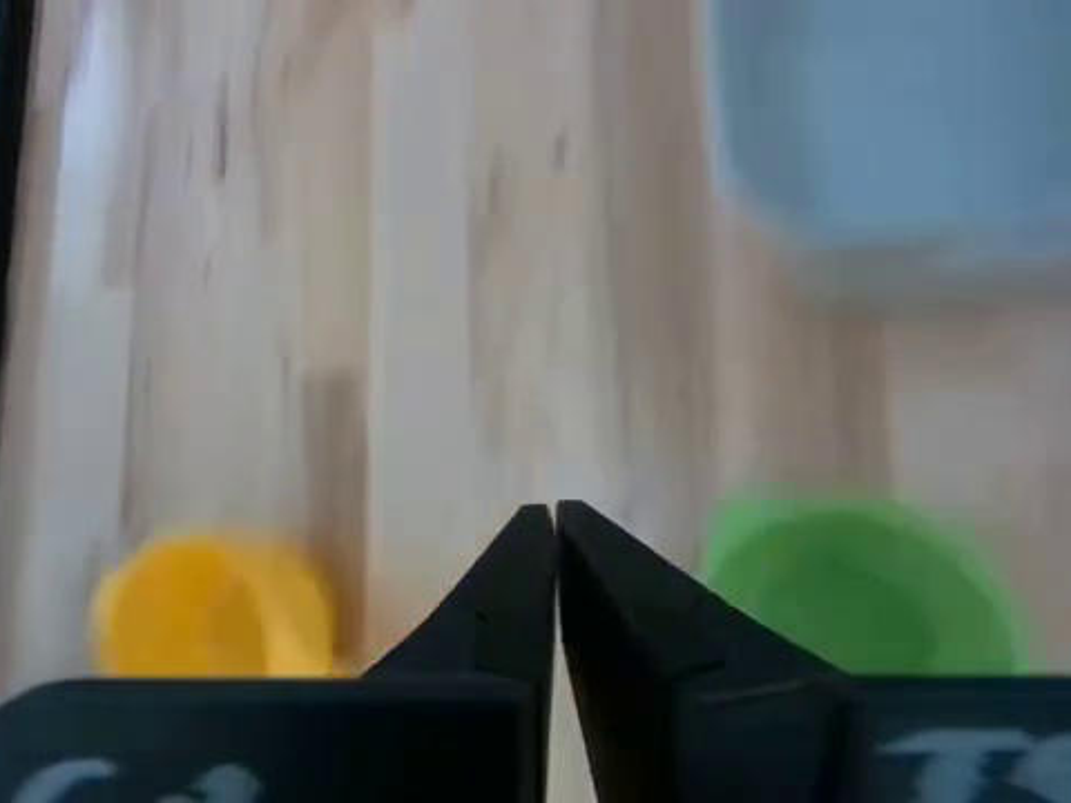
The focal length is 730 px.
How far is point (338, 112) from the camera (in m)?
0.304
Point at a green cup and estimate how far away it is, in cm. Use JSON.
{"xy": [873, 589], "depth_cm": 20.0}
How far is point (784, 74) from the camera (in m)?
0.231
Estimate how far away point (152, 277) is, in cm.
33.5
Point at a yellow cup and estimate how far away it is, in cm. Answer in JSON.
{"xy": [215, 610], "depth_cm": 27.2}
